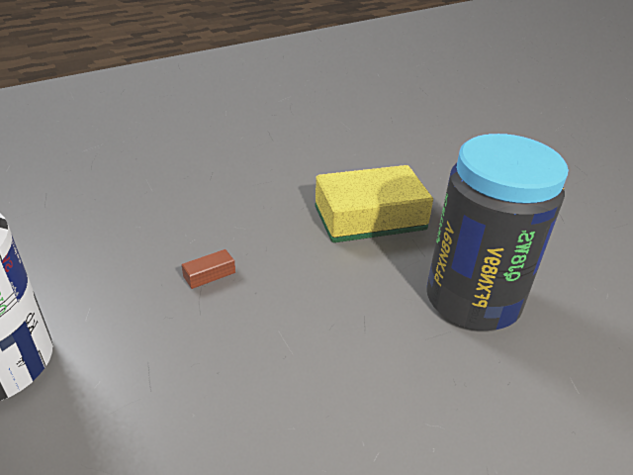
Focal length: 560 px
| the block at 208,268 depth (from camera) | 46.4 cm |
| the sponge at 372,203 camera range | 50.9 cm |
| camera-to-jar at 495,229 distance | 37.4 cm |
| estimated 3D distance, the sponge at 372,203 to the block at 208,268 | 15.9 cm |
| nearer to lens (the surface at 457,235 / the surface at 433,173) | the surface at 457,235 |
